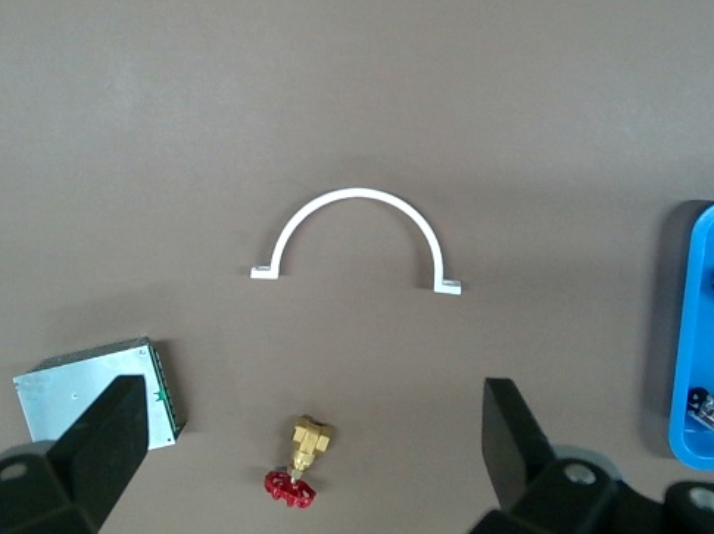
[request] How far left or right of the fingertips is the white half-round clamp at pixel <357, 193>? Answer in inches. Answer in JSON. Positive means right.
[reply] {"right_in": 0.6}
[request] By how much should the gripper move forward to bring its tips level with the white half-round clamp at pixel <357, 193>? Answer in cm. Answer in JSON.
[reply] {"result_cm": 36.9}
